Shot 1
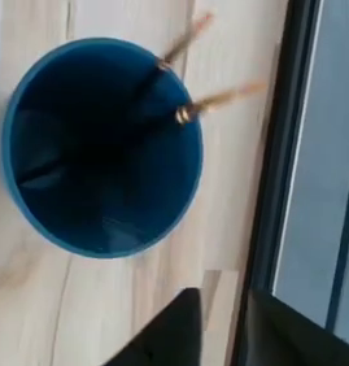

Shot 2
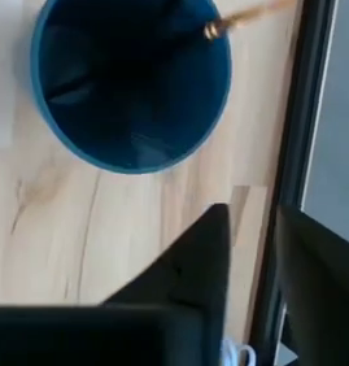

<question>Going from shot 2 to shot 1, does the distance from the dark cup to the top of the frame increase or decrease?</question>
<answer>increase</answer>
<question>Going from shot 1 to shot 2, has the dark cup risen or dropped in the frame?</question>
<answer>risen</answer>
